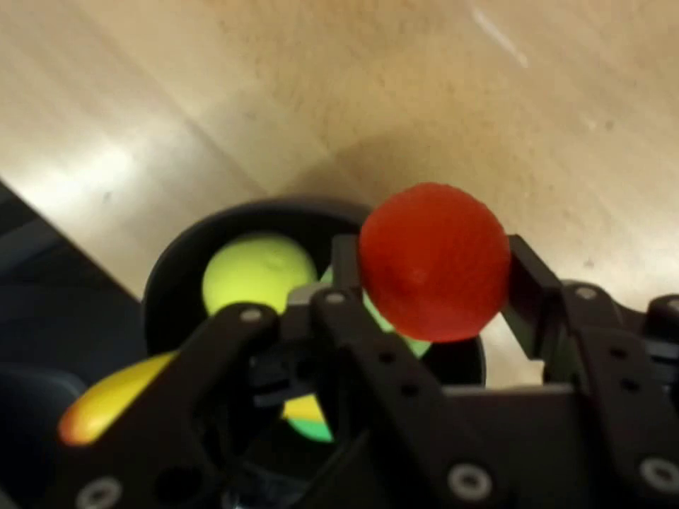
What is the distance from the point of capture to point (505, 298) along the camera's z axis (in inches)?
6.08

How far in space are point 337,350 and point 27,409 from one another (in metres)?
1.167

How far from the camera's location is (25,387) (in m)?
1.023

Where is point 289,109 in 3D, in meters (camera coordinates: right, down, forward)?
(-0.026, -0.077, 0.277)

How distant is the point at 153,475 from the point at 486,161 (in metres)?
0.225

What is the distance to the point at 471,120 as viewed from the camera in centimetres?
25.6

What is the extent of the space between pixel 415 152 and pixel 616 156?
0.314 ft

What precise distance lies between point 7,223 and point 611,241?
4.717 feet

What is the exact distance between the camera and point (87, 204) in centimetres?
33.3

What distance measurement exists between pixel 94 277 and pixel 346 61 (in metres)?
1.222

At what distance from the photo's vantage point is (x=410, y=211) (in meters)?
0.155

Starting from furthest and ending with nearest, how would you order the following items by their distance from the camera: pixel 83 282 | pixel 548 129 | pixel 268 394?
pixel 83 282 → pixel 548 129 → pixel 268 394

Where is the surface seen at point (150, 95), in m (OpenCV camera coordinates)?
(-0.106, -0.090, 0.295)

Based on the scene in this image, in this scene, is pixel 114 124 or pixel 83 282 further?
pixel 83 282

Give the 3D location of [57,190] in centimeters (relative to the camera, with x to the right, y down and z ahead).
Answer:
(-17.9, -4.1, 33.4)

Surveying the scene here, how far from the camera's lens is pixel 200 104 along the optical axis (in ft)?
0.951

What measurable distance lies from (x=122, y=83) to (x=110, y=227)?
0.091 meters

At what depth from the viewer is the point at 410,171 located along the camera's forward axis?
273 millimetres

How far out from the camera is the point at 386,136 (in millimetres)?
269

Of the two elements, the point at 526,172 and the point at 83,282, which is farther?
the point at 83,282

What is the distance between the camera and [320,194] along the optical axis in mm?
290

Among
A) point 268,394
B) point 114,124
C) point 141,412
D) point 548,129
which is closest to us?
point 141,412
